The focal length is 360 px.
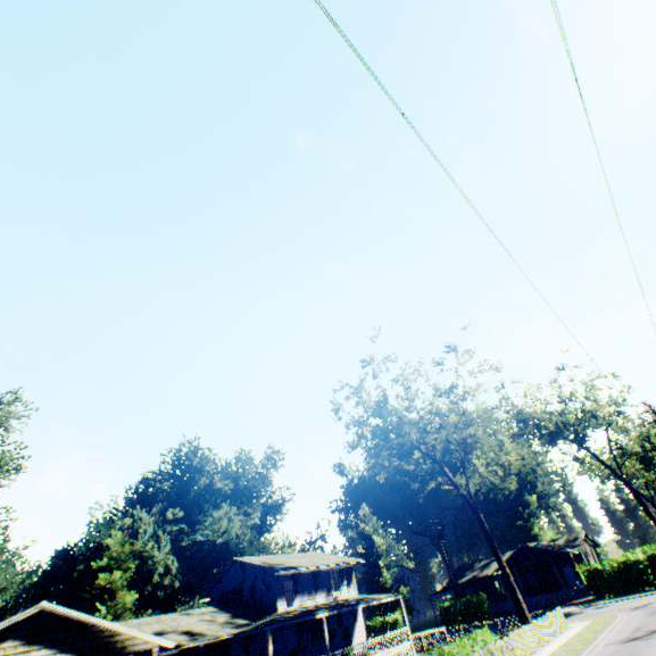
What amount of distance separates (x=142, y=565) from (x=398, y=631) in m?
29.6

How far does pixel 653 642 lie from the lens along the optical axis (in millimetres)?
16090

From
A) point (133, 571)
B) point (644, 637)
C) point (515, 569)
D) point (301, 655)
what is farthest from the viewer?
point (515, 569)

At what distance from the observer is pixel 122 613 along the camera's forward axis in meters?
34.8

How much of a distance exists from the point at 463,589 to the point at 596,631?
40538 millimetres

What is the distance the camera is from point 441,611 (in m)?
45.3

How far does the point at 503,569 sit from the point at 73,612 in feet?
88.7

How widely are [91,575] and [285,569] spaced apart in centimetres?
2978

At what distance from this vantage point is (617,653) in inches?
630

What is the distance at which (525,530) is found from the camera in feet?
225

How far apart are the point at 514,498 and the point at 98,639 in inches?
2978

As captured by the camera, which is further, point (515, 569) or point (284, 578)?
point (515, 569)

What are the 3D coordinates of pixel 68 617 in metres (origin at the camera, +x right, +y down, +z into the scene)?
(-10.90, 12.51, 15.36)

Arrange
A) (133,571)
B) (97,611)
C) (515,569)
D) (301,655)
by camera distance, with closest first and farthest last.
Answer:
(301,655) < (97,611) < (133,571) < (515,569)

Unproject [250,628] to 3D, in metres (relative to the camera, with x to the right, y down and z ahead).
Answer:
(-5.13, 20.61, 23.98)

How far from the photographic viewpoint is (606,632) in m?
20.5

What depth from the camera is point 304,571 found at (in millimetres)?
32600

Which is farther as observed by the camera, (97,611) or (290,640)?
(97,611)

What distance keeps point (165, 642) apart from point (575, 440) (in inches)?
2063

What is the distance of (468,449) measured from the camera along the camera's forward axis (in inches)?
1345

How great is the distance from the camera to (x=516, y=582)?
49.9 meters

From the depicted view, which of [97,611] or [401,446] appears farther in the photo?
[97,611]

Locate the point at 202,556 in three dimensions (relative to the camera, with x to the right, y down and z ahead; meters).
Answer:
(-15.70, 29.73, 45.71)
